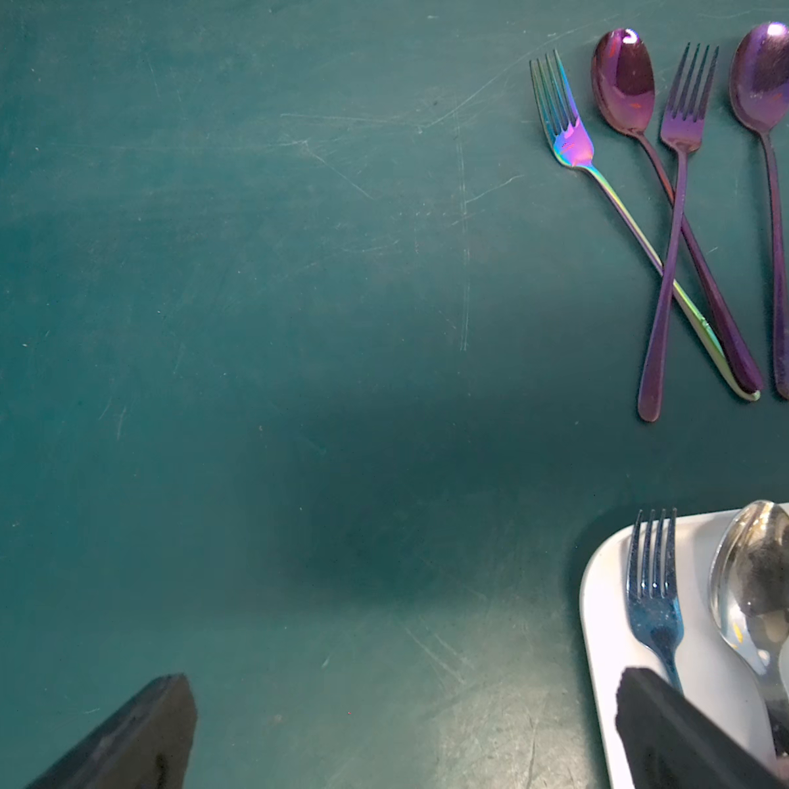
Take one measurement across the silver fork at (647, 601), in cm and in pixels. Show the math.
Real span ~ 2.3 cm
Edge pixels: (626, 603), (677, 600)
Span in pixels = sqrt((677 - 626)**2 + (603 - 600)**2) = 51 px
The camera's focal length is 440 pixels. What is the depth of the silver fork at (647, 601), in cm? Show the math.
Depth = focal length * real span / span in pixels = 440 * 2.3 / 51 = 19.8 cm
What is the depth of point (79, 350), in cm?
24.0
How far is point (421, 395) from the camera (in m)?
0.226
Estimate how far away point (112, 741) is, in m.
0.071
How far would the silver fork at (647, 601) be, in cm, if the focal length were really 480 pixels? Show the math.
Depth = focal length * real span / span in pixels = 480 * 2.3 / 51 = 21.6 cm
